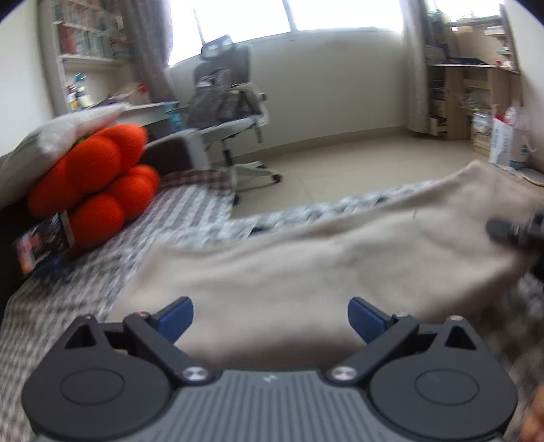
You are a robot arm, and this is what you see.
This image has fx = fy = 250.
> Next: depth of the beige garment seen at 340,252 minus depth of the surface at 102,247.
approx. -10 inches
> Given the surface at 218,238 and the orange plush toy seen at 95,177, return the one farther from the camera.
the orange plush toy seen at 95,177
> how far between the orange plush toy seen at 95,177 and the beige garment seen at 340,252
approx. 20 inches
